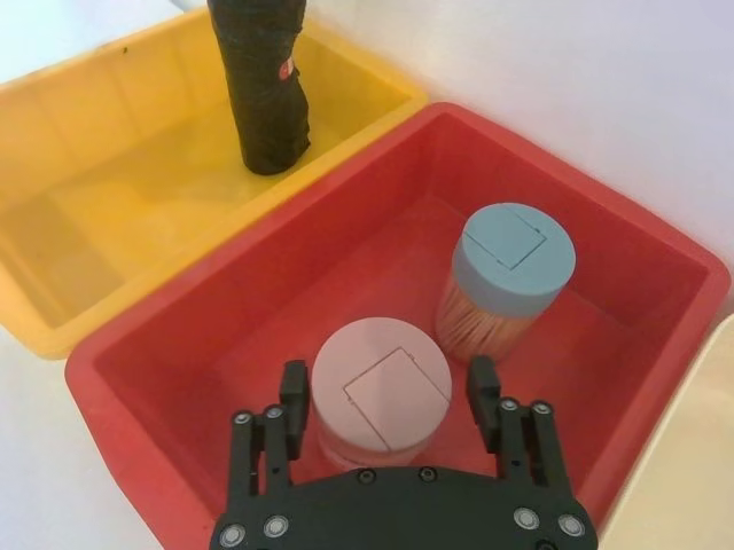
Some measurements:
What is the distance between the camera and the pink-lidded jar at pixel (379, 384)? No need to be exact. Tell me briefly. Looking through the camera, the pink-lidded jar at pixel (379, 384) is about 16cm away.
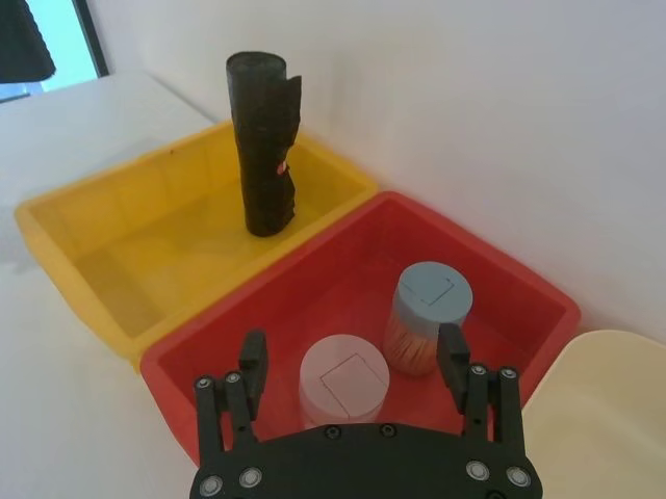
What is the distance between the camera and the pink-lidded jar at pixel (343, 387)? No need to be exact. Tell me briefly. Looking through the camera, the pink-lidded jar at pixel (343, 387) is about 22cm away.
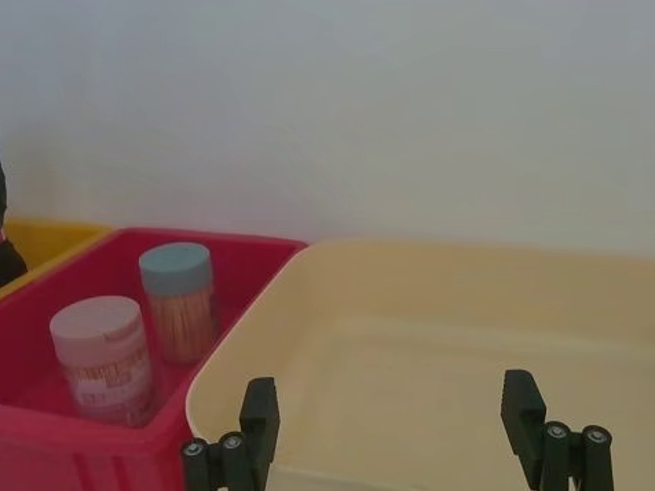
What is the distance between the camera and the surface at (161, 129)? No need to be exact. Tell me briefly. Looking through the camera, the surface at (161, 129) is about 47cm away.
